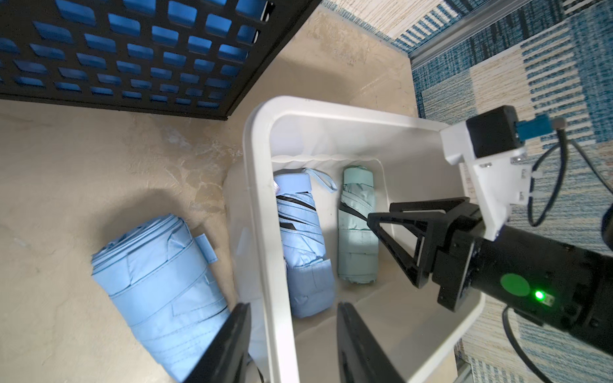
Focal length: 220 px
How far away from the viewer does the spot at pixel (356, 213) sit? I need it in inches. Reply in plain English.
The distance between the lens and the spot at pixel (356, 213) is 13.3 inches.
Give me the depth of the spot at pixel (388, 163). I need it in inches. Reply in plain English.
The distance from the camera to the spot at pixel (388, 163) is 14.2 inches.
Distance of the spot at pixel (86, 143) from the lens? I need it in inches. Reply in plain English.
Looking through the camera, the spot at pixel (86, 143) is about 7.3 inches away.
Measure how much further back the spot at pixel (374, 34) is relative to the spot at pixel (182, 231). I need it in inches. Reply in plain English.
The additional distance from the camera to the spot at pixel (374, 34), beyond the spot at pixel (182, 231), is 12.1 inches.
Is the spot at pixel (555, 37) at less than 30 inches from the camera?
Yes.
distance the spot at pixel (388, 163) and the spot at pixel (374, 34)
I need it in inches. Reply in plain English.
The 3D distance between the spot at pixel (388, 163) and the spot at pixel (374, 34) comes to 12.5 inches.
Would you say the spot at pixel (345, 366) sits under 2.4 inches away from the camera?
No.
